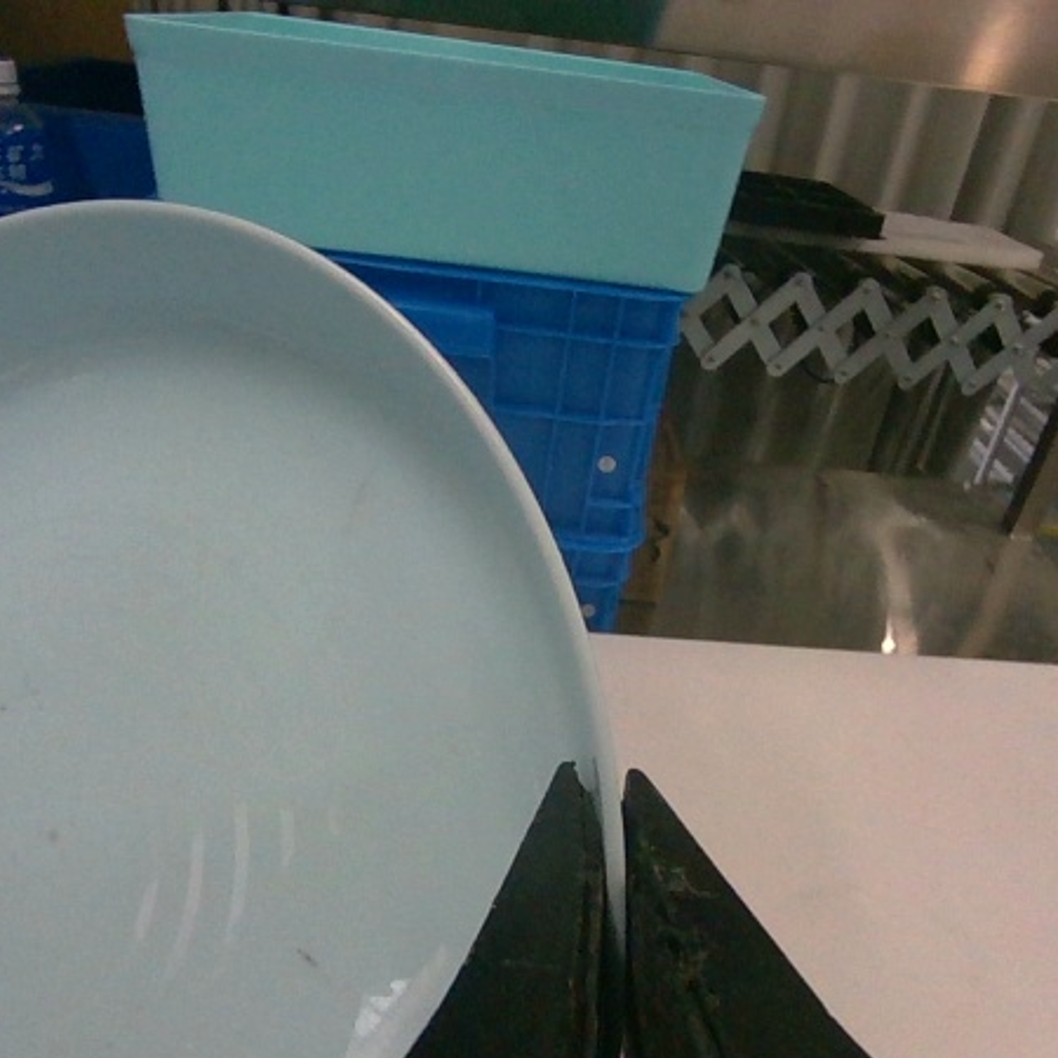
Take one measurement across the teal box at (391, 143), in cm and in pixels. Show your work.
True size ≈ 30.5 cm
Edges: (146, 110), (733, 191)
Apparent size = √((733 - 146)² + (191 - 110)²) = 593 px
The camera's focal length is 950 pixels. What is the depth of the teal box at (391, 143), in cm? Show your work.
Depth = focal length × true size / apparent size = 950 × 30.5 / 593 = 48.9 cm
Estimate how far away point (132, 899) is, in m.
0.127
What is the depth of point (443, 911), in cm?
11.1
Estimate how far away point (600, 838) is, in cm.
8.5
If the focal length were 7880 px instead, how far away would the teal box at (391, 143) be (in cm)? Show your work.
Depth = focal length × true size / apparent size = 7880 × 30.5 / 593 = 405.3 cm
